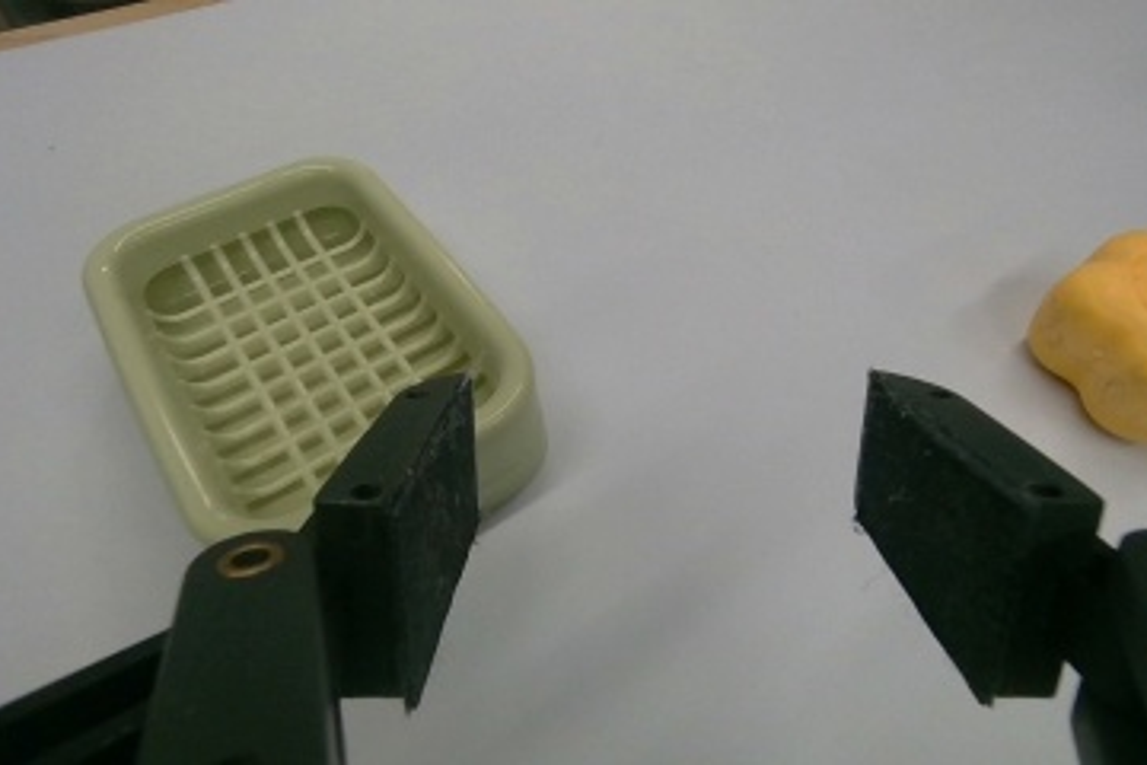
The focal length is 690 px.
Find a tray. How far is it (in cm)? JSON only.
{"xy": [304, 342], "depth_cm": 19.1}
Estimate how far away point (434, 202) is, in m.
0.26
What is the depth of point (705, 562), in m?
0.17
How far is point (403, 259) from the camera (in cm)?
20.1
